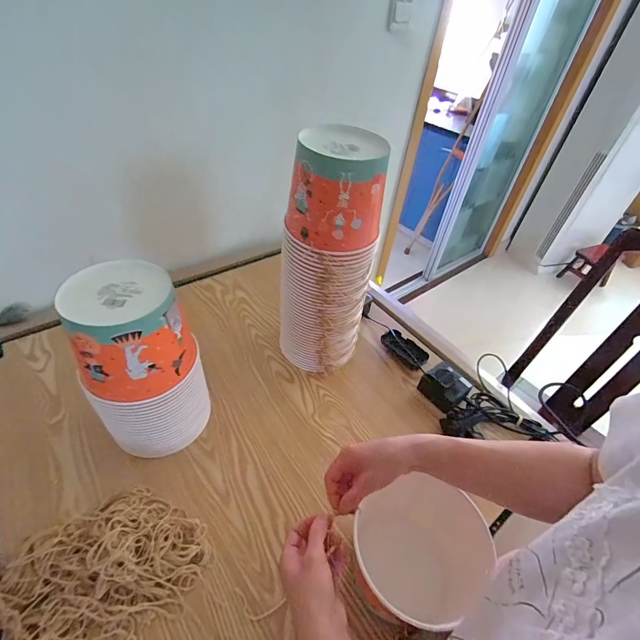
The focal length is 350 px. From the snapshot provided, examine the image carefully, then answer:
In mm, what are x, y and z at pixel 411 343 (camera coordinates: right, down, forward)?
(204, 52, 788)

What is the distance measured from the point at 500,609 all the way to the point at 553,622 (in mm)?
81

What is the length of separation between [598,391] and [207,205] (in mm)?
1245

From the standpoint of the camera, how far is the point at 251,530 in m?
0.524

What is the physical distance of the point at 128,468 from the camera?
22.07 inches

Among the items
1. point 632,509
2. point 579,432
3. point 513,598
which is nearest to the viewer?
point 632,509

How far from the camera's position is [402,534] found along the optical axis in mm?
543

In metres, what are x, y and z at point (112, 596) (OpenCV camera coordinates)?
(-0.253, 0.338, 0.432)

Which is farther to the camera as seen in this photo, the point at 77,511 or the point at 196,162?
the point at 196,162

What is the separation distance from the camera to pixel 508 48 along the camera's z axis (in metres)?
1.619

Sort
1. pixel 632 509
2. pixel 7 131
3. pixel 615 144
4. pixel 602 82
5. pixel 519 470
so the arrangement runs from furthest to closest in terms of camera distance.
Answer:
pixel 615 144
pixel 602 82
pixel 7 131
pixel 519 470
pixel 632 509

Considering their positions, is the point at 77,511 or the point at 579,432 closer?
the point at 77,511

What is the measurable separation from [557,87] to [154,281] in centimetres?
218.0

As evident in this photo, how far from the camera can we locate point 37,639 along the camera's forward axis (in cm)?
39.4

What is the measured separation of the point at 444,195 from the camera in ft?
7.360

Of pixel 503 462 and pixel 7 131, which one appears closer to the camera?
pixel 503 462

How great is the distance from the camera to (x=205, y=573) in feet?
1.551

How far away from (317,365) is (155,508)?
0.364 meters

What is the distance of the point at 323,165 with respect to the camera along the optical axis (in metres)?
0.456

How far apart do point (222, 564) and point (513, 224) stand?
2.602m

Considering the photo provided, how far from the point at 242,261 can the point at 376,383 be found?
1.566 ft

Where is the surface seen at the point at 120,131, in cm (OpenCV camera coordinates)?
(-37.2, -35.0, 65.6)

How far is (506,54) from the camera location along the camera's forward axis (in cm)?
162.6
